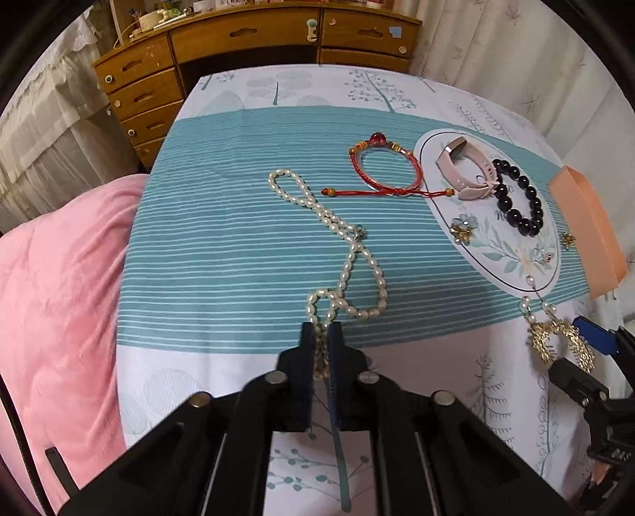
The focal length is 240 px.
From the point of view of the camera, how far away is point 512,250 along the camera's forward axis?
0.523 ft

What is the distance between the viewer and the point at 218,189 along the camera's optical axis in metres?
0.163

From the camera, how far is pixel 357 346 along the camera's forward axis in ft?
0.421

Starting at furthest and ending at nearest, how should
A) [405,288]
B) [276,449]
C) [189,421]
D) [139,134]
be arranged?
1. [139,134]
2. [405,288]
3. [276,449]
4. [189,421]

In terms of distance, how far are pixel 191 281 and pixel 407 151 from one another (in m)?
0.195

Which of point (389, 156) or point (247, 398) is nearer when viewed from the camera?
point (247, 398)

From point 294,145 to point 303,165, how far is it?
0.083 feet

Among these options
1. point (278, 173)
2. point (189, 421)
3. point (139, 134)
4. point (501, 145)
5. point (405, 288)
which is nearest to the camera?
point (189, 421)

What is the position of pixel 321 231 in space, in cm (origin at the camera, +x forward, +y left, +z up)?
(15.4, -0.4, 2.4)

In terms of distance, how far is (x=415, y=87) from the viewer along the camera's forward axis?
0.255 m

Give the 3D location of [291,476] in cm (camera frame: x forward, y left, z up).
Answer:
(9.8, 1.4, -11.4)

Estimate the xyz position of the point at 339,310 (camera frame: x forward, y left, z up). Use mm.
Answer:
(135, -13, -23)

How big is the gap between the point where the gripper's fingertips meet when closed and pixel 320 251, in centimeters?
4.9

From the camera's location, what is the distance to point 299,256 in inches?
5.76

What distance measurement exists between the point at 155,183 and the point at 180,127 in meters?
0.082

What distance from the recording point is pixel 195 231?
150mm

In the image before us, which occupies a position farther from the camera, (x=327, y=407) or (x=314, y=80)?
(x=314, y=80)

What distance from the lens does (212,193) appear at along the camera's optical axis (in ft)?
0.530

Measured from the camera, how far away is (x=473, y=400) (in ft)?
0.380

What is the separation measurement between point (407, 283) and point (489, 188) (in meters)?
0.122

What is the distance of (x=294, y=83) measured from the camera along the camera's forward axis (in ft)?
0.759

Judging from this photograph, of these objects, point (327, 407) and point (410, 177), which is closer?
point (327, 407)

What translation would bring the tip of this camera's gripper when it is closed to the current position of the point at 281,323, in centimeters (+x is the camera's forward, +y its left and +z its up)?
(0.1, 1.9, 0.5)

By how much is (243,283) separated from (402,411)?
0.356ft

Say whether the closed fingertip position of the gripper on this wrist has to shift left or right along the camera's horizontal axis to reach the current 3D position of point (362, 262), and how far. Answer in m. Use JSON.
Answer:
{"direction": "right", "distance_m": 0.029}

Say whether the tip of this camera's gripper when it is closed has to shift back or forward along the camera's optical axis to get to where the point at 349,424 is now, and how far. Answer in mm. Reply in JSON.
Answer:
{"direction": "back", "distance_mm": 66}

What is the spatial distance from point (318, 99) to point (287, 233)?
0.572 feet
